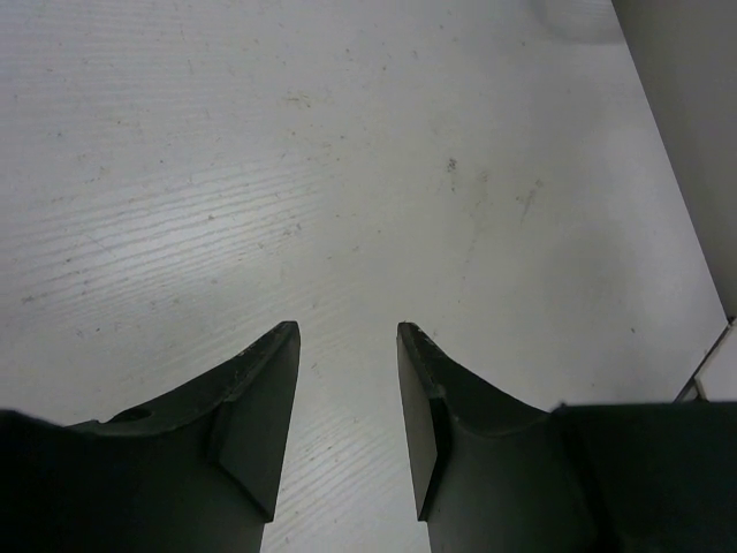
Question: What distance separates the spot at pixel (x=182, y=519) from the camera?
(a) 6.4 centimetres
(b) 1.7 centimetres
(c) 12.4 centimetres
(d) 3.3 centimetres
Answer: (a)

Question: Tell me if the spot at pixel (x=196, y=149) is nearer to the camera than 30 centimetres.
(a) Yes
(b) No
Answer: (a)

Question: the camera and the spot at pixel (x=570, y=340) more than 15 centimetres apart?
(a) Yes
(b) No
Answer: (a)

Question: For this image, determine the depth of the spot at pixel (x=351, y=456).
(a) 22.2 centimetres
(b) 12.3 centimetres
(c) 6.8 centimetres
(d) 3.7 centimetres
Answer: (a)

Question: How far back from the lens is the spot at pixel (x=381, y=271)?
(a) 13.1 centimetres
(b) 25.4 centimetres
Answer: (b)

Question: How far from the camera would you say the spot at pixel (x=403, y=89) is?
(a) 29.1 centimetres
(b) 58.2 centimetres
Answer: (a)

